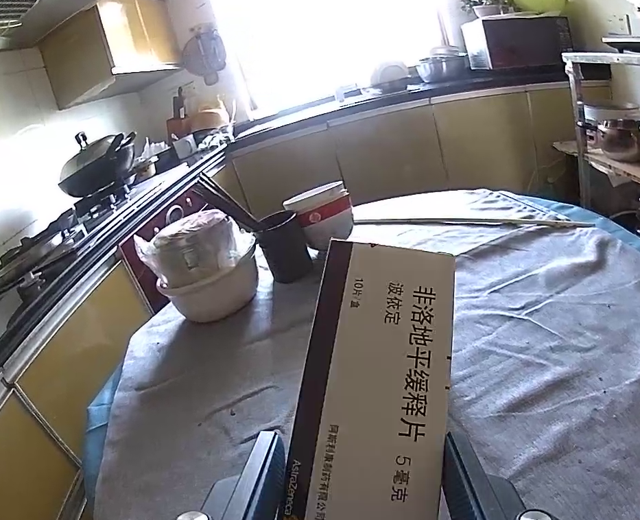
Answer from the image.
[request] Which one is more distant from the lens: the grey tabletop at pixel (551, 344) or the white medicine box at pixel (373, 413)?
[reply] The grey tabletop
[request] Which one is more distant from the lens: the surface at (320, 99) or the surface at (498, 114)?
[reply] The surface at (320, 99)
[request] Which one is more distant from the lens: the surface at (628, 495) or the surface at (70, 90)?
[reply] The surface at (70, 90)
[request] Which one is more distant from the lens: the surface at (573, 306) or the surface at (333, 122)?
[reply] The surface at (333, 122)
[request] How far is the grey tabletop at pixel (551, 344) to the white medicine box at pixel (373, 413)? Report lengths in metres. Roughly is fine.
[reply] Approx. 0.4 m
